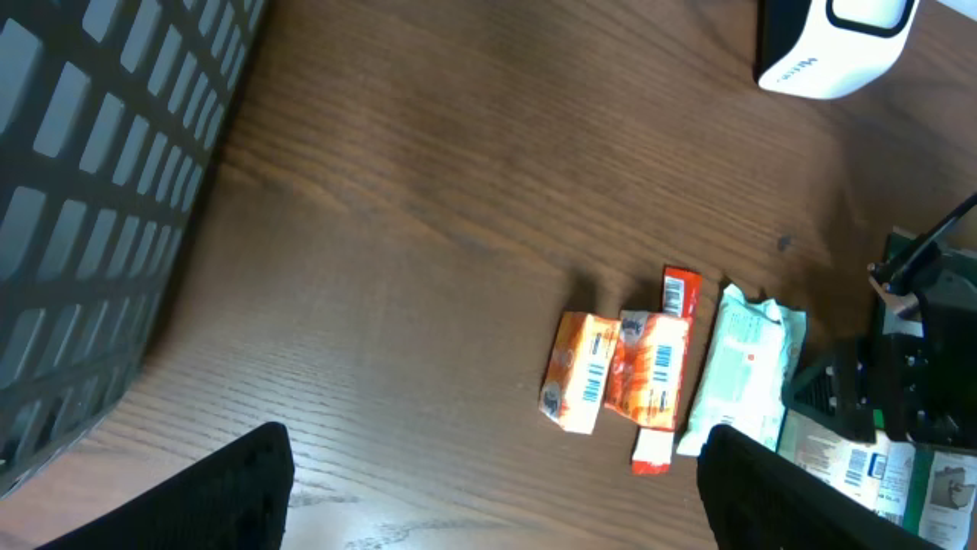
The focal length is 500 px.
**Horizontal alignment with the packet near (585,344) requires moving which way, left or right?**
right

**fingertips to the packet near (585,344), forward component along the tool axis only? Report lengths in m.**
0.192

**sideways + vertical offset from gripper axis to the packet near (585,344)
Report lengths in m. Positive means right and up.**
(0.059, -0.105)

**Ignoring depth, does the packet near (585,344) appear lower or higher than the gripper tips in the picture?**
higher

